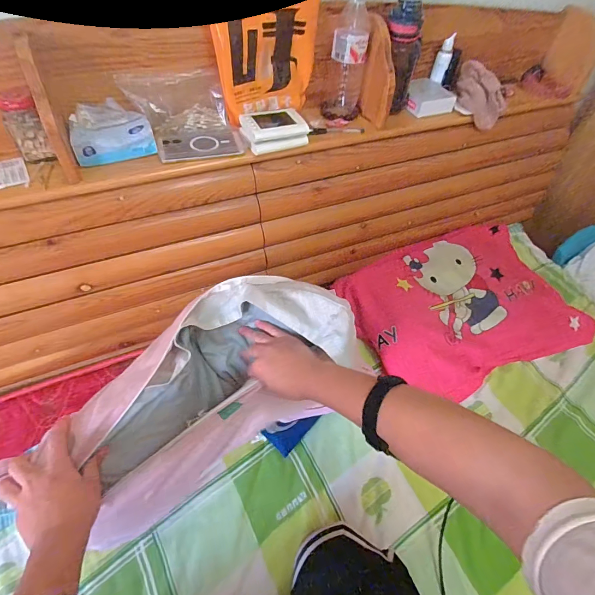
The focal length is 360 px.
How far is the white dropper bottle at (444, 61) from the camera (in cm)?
83.1
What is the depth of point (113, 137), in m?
0.608
